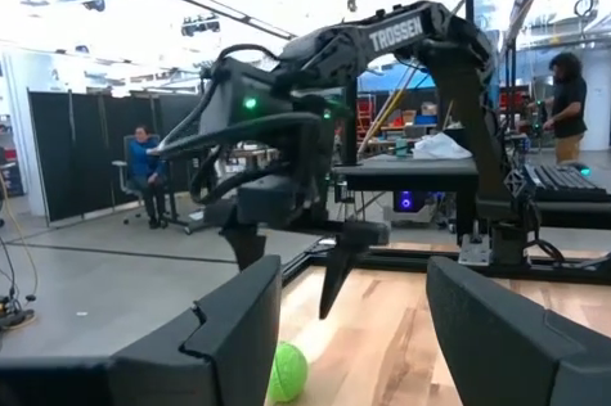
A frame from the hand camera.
The green ball at <290, 369> is the target. How far do I shift sideways and vertically to align? Give it in mm. Answer: 38 millimetres to the left; 245 millimetres down
Along the tool's pointing axis, how far past the tip is the green ball at <290, 369>? Give it in mm. Answer: 236 millimetres
